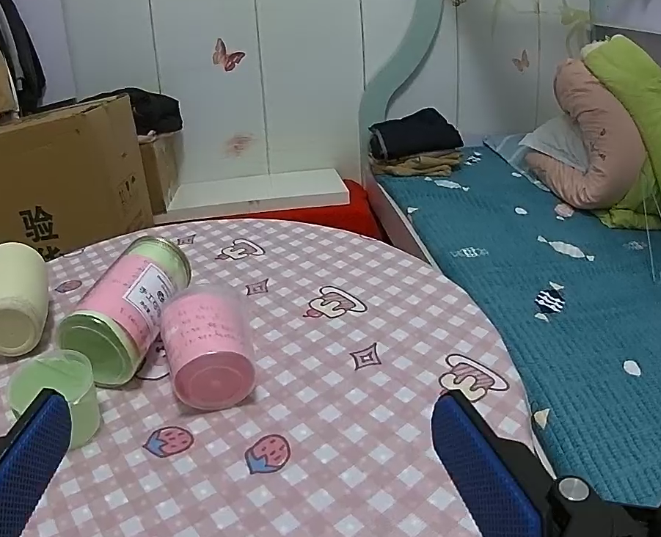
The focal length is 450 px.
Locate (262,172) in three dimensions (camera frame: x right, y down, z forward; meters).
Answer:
(-0.267, -0.387, 1.778)

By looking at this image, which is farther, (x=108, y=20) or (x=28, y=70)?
(x=108, y=20)

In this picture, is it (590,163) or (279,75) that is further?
(279,75)

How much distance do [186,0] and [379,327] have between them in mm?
1567

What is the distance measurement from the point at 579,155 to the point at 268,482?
1465mm

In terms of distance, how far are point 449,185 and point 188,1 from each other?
1151mm

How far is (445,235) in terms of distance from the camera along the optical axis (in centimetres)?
117.3

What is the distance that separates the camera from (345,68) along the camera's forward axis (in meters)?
1.633

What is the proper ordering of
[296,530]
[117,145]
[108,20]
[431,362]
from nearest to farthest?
[296,530], [431,362], [117,145], [108,20]

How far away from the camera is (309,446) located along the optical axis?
0.879 ft

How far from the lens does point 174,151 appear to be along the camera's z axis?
65.84 inches

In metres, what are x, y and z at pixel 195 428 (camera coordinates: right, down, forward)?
(-0.087, 0.108, 0.279)

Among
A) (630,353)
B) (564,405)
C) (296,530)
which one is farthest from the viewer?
(630,353)

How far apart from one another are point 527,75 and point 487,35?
251 mm

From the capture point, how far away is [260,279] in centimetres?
44.9

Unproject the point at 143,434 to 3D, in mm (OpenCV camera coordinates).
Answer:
(-122, 113, 272)

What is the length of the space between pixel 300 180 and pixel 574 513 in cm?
165.8

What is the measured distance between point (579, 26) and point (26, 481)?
228.8 cm

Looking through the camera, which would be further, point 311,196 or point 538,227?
point 311,196

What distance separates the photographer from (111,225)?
1.073 meters

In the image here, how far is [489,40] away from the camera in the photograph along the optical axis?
1631mm

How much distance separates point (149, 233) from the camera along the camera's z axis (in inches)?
22.12

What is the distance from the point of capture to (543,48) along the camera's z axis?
1661 mm
